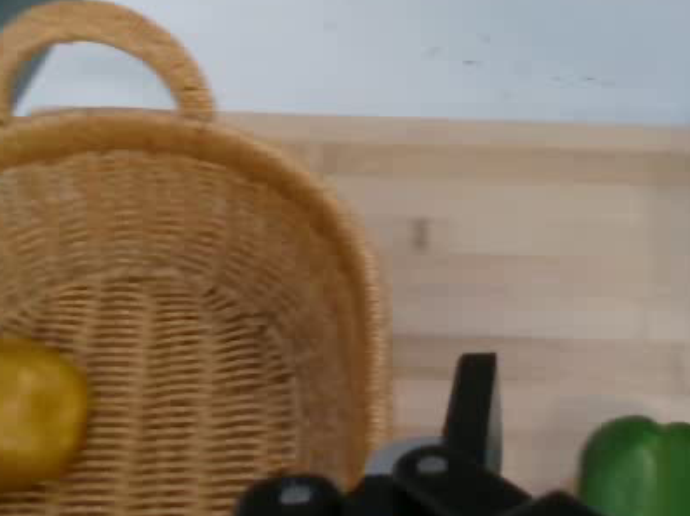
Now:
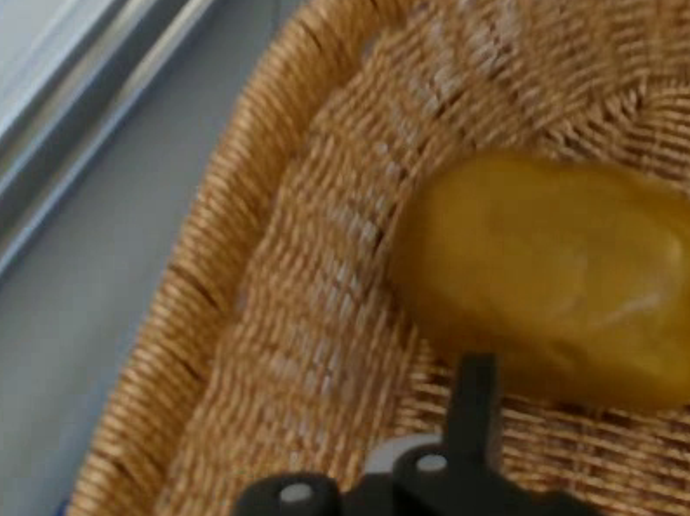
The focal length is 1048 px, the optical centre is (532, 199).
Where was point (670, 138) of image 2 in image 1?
[64, 317]
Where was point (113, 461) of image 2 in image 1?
out of view
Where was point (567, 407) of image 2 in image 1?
out of view
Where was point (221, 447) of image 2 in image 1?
out of view
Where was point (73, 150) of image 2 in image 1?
out of view
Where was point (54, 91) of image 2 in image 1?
out of view
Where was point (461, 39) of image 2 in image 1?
out of view
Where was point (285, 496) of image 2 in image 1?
on the gripper
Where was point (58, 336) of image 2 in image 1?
out of view
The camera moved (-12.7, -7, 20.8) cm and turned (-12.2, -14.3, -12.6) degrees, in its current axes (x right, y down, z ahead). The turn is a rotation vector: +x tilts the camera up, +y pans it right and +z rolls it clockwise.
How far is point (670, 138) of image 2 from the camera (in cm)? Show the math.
Same point in image 1: (64, 317)
Lens distortion: small
Corrected for the turn = (64, 317) rotated by (12.2, 14.3, 12.6) degrees = (359, 23)
Parallax in x = 359 − 670 = -311 px
Pixels from centre = 359 − 532 = -173 px
Depth = (focal length × move right − pixels from centre × move ahead) ÷ parallax = (1048 × (-12.7) − (-173) × 20.8) ÷ (-311) = (-13309.6 − (-3598.4)) ÷ (-311) = -9711.2 ÷ (-311) = 31.2 cm
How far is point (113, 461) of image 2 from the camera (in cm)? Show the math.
Same point in image 1: out of view, so can't triangulate
Estimated depth ≈ 22.5 cm
